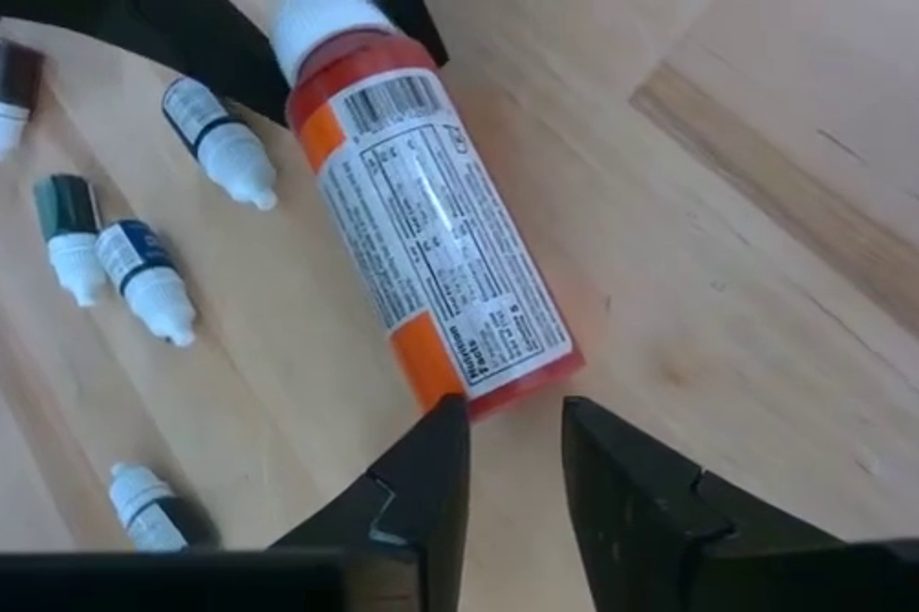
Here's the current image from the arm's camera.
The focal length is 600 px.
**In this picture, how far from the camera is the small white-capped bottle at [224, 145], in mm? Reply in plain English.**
The camera sees the small white-capped bottle at [224, 145] at a depth of 146 millimetres.

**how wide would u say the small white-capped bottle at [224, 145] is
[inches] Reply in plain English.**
In reality, the small white-capped bottle at [224, 145] is 0.6 inches wide.

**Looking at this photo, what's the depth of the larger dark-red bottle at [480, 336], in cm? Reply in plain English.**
The z-distance from the camera to the larger dark-red bottle at [480, 336] is 10.4 centimetres.

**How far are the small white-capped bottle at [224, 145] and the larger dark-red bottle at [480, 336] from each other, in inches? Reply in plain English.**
The vector from the small white-capped bottle at [224, 145] to the larger dark-red bottle at [480, 336] has a length of 3.5 inches.

